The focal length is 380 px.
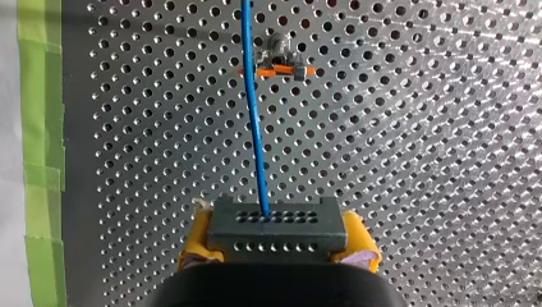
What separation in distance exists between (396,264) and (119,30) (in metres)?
0.38

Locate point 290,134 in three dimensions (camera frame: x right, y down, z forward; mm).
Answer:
(18, -29, 383)

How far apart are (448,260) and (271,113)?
256 millimetres

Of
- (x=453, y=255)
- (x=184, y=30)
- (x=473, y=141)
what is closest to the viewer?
(x=184, y=30)

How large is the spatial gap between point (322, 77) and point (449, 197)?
0.605 feet

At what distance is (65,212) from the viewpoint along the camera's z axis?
42.4 centimetres

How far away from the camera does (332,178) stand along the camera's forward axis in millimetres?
397

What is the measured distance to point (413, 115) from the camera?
0.37m

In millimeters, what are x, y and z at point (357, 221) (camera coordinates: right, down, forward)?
(27, 19, 124)

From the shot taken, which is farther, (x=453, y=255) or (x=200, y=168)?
(x=453, y=255)

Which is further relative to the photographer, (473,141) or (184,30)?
(473,141)

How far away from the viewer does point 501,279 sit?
0.44 metres

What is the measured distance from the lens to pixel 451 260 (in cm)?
42.9

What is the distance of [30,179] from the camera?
41.1cm

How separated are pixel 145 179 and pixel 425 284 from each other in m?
0.33

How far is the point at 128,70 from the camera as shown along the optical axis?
0.37 m

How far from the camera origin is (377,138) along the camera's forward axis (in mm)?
379
